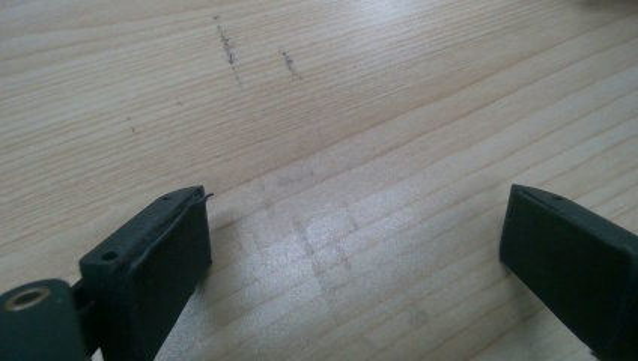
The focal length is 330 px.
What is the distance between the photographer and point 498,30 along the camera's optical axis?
0.136 m

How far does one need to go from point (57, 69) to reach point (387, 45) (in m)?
0.134

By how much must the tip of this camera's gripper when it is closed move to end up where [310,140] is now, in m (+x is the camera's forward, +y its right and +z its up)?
(0.003, -0.013, 0.022)

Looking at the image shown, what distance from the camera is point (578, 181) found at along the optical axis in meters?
0.109

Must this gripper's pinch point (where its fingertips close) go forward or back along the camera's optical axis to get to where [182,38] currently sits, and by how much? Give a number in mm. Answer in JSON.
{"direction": "forward", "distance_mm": 24}

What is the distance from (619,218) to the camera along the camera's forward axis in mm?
104

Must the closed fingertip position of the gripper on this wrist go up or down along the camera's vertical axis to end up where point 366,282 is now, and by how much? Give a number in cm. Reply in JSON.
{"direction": "down", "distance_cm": 2.3}

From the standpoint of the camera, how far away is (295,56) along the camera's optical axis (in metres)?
0.132

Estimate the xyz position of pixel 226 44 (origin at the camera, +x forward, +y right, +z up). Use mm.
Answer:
(135, -39, 57)

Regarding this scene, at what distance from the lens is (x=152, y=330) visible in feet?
0.205

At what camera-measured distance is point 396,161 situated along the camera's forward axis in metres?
0.113

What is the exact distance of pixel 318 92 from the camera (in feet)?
0.409

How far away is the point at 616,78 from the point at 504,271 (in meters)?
0.093

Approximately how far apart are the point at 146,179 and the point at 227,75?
0.050 metres

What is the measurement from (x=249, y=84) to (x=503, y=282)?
0.362ft

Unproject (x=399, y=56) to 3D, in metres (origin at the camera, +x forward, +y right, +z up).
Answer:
(0.131, 0.032, 0.050)

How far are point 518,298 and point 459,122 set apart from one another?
0.061 meters

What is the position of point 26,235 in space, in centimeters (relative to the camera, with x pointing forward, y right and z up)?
(10.5, -9.5, -1.8)

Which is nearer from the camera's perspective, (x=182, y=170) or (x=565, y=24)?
(x=182, y=170)

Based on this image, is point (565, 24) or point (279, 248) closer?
point (279, 248)

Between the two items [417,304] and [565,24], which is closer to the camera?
[417,304]

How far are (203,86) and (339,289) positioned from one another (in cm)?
9.1

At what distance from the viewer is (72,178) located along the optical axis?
11.2 centimetres

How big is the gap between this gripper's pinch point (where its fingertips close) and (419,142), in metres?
0.033

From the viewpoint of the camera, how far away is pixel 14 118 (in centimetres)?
12.3
